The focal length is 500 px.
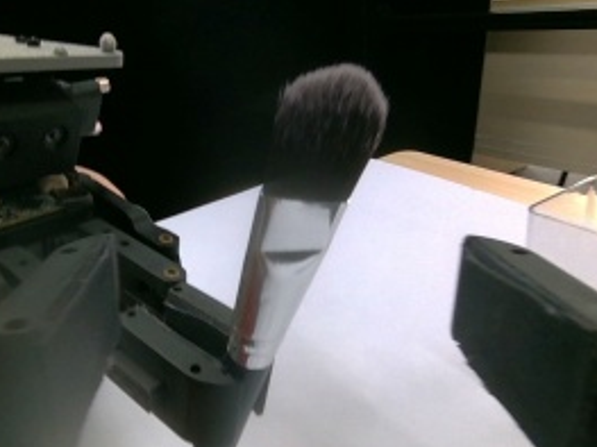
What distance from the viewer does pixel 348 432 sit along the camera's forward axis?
0.262 metres

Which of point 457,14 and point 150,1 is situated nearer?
point 150,1

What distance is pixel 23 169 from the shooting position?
160mm

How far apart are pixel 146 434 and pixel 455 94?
127.9 cm

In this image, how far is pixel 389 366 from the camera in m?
0.304

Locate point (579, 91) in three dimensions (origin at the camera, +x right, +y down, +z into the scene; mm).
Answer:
(787, -371, 1490)

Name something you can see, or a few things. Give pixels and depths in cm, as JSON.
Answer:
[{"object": "brush", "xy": [296, 228], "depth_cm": 8.8}]

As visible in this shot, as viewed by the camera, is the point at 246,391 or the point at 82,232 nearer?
the point at 246,391

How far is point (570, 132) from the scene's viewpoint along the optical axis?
5.110 feet

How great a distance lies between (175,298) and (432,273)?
280 millimetres

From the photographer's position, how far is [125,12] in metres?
1.115

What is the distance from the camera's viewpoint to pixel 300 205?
0.085 m

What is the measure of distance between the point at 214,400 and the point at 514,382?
6.2 cm

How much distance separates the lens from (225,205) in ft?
1.804

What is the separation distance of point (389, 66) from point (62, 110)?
142.7 centimetres

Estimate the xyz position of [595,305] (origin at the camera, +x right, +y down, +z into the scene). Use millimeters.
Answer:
(43, 12, 76)

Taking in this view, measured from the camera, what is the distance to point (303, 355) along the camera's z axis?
0.318 m

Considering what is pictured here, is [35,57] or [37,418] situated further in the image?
[35,57]
